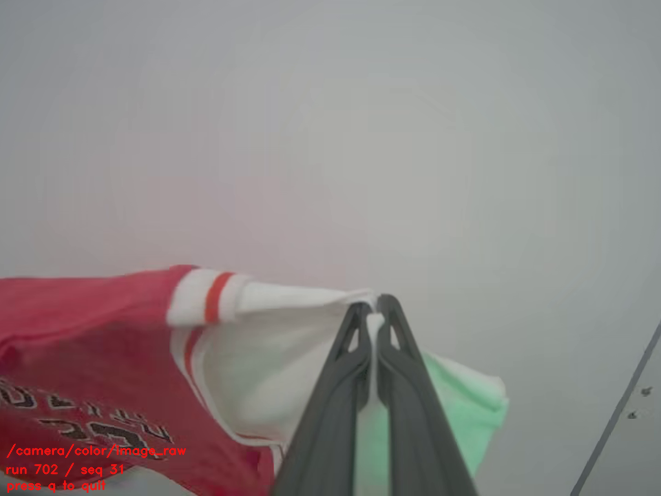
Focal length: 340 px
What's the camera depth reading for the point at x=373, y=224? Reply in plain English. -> It's roughly 267 mm from the lens.
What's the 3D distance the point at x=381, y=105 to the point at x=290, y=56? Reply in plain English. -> About 75 mm, straight-line.
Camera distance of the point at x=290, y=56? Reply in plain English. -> I'd estimate 251 mm.
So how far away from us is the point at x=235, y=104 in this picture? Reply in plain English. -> Its depth is about 264 mm.
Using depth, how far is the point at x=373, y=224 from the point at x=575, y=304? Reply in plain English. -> I'd say 175 mm.
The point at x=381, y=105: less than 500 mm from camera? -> yes
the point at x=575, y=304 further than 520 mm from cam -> no
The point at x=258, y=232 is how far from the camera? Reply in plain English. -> 282 mm.
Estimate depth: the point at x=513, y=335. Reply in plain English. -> 262 mm or so.
